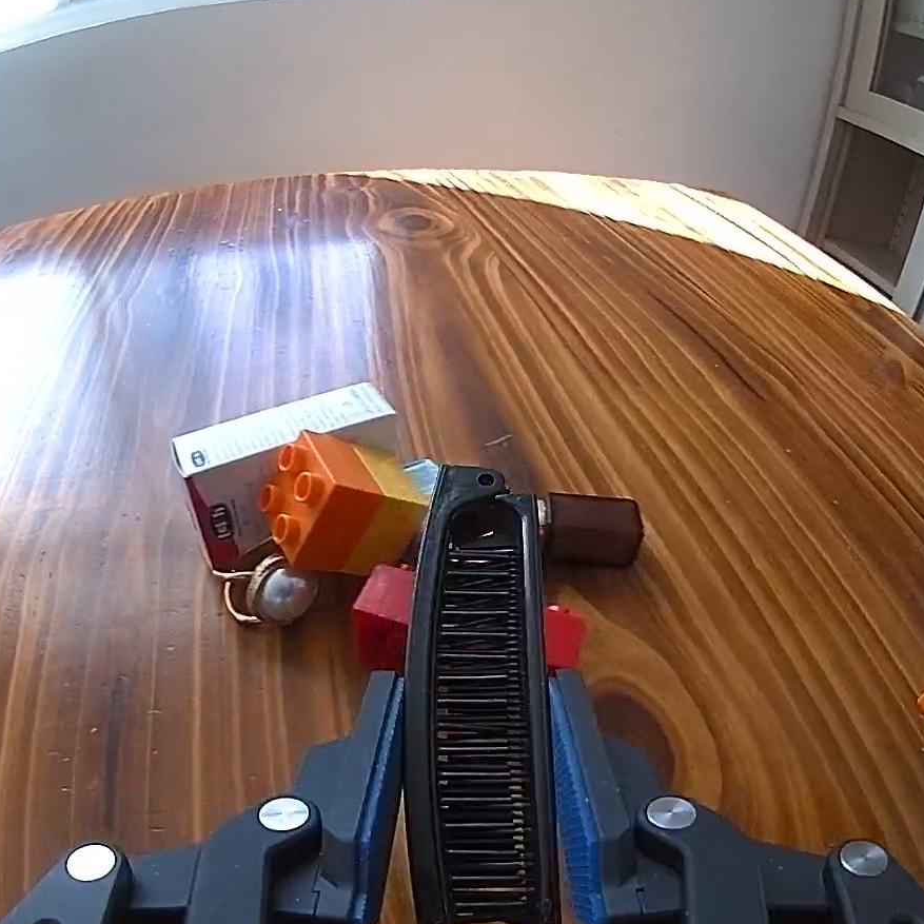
Does nudging the orange-and-yellow block at (337, 506) toward the right edge of the picture mean closing in on the dark brown bottle at (590, 529) sideways? yes
If the arm must stay on the far side of the dark brown bottle at (590, 529) from the red block at (390, 616), which side of the dark brown bottle at (590, 529) should it be on, left or right? right
A rope from the camera is just long enough to reach the red block at (390, 616). Would it reach the black comb too? yes
Which of the black comb or the dark brown bottle at (590, 529) could the wrist camera touch with a shorter straight move? the black comb
Suppose the white carton at (273, 435) moved straight down the image without any sideways drift. Would it end up in the right half of the frame? no
Scanning the photo from the right edge inward, does the black comb show up earlier than the orange-and-yellow block at (337, 506)? yes
